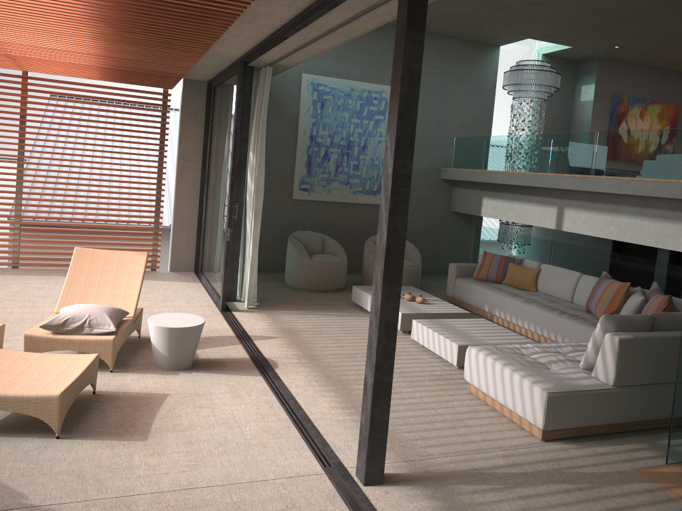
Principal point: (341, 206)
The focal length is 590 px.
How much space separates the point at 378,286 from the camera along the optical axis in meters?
3.29

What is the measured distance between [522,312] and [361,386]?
2.86m

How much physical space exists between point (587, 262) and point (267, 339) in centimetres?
487

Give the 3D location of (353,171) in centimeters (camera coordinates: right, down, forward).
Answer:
(22, -59, 1001)

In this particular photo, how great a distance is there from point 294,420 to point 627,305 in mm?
3829

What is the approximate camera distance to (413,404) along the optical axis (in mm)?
4588

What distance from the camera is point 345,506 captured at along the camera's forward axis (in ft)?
10.3

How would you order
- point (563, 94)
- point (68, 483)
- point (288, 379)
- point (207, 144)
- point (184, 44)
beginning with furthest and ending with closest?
point (563, 94), point (207, 144), point (184, 44), point (288, 379), point (68, 483)

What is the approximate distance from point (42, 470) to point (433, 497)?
7.10 ft

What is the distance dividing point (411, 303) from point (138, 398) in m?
3.64

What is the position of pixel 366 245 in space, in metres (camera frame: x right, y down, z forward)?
(0.40, 0.62, 9.12)

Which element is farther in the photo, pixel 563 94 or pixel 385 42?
pixel 563 94

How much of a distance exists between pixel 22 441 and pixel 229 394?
1.44 meters

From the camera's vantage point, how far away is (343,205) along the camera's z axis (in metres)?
10.0

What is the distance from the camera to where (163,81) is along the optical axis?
8.02 meters

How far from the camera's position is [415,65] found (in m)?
3.21

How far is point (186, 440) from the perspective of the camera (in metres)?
3.72

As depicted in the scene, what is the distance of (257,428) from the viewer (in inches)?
156

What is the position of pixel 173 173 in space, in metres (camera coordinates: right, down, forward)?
(-3.92, -0.77, 13.79)

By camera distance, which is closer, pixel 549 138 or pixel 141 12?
pixel 141 12

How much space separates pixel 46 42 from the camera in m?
5.80

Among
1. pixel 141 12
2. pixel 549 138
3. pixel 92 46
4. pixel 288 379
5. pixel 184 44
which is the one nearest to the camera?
pixel 141 12

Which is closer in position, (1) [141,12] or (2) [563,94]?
(1) [141,12]
